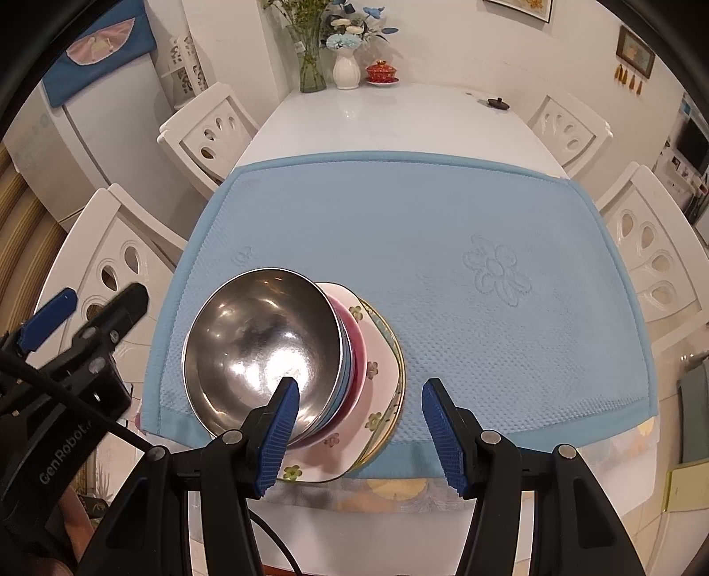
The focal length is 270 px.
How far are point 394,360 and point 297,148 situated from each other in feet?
1.618

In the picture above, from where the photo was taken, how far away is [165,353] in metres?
0.290

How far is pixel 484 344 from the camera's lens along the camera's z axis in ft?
0.915

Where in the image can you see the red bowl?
(357,350)

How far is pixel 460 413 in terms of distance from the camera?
0.089 metres

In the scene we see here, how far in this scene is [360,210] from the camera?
371 mm

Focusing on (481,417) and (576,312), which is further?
(576,312)

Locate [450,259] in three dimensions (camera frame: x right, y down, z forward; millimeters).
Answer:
(119, -70, 329)

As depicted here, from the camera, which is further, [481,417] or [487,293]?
[487,293]

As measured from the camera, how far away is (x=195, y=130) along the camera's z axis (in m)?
0.439

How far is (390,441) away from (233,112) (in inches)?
33.74

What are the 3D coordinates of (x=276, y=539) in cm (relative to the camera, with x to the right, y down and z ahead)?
(-8.3, 23.3, 20.4)

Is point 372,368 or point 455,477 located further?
point 372,368

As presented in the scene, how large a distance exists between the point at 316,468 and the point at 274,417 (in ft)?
0.433

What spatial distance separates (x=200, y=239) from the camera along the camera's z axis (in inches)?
14.59

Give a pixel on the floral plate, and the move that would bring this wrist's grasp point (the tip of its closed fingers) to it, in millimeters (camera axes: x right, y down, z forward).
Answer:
[377,368], offset (16, 9, 101)

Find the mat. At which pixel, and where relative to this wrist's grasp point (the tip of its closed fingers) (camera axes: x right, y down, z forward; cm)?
(421, 244), offset (8.3, -12.7, 21.1)

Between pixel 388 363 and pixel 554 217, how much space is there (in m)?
0.394

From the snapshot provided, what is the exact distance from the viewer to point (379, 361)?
232 mm

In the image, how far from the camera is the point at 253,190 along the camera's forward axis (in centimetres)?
41.2
